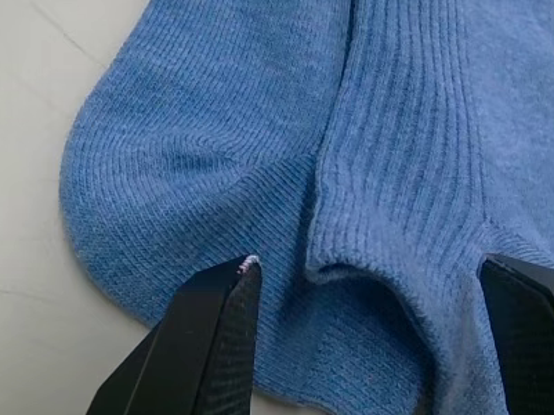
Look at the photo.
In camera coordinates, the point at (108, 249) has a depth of 3.6 inches.
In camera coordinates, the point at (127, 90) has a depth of 4.0 inches.
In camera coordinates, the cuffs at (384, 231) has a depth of 3.8 inches.
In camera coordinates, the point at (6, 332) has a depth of 3.4 inches.
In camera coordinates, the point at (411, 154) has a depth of 4.2 inches.
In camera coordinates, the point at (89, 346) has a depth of 3.6 inches.
